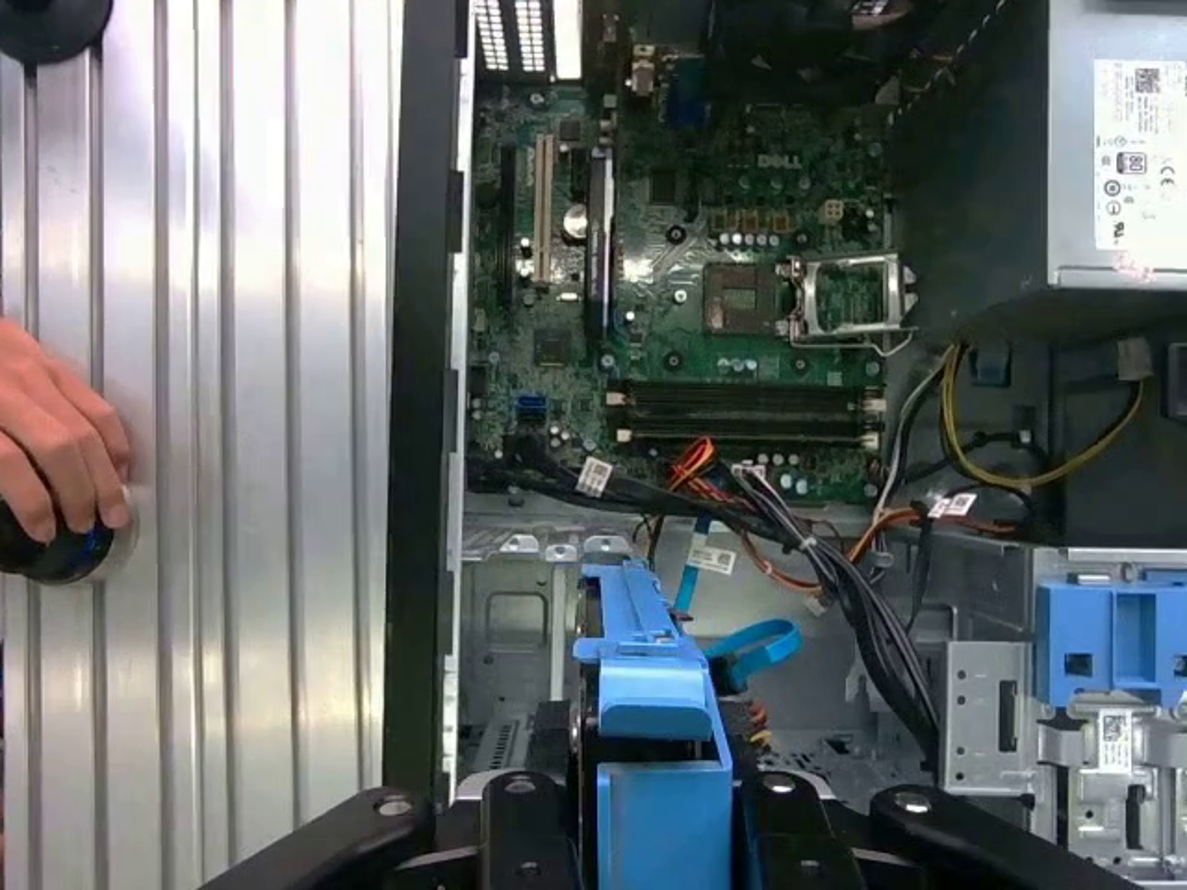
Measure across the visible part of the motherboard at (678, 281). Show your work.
Actual size ≈ 22.5 cm
Opposite edges: (669, 459), (690, 57)
Size in the image = √((690 − 669)² + (459 − 57)²) = 403 px
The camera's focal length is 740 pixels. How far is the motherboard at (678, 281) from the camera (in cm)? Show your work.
Distance from the camera = focal length × actual size ÷ size in the image = 740 × 22.5 ÷ 403 = 41.3 cm
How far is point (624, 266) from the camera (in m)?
0.434
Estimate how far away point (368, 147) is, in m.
0.451
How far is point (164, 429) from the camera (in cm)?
44.5
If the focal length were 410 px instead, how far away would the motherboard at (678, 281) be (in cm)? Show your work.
Distance from the camera = focal length × actual size ÷ size in the image = 410 × 22.5 ÷ 403 = 22.9 cm
